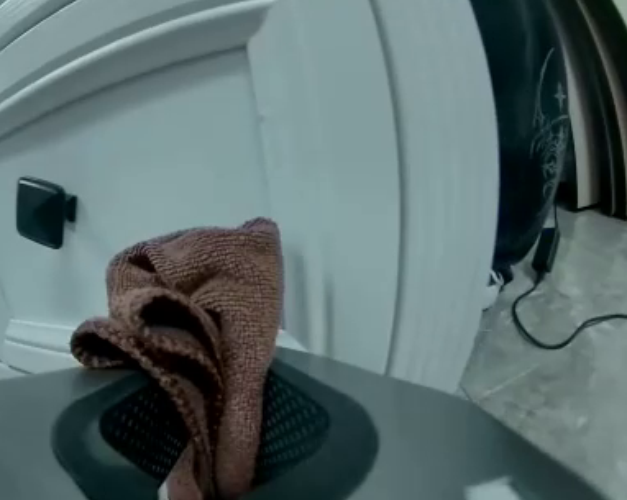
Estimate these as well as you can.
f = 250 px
What is the depth value of the surface at x=258, y=10? Answer in a sentence.
Answer: From the lens, the surface at x=258, y=10 is about 6.5 centimetres away.
What is the depth value of the surface at x=342, y=15? Answer in a sentence.
Answer: From the lens, the surface at x=342, y=15 is about 7.1 centimetres away.
What is the depth value of the surface at x=404, y=102? Answer in a sentence.
Answer: From the lens, the surface at x=404, y=102 is about 8.7 centimetres away.
What is the depth value of the surface at x=219, y=412? Answer in a sentence.
Answer: From the lens, the surface at x=219, y=412 is about 7.9 centimetres away.
What is the depth value of the surface at x=325, y=372? Answer in a sentence.
Answer: From the lens, the surface at x=325, y=372 is about 8.3 centimetres away.
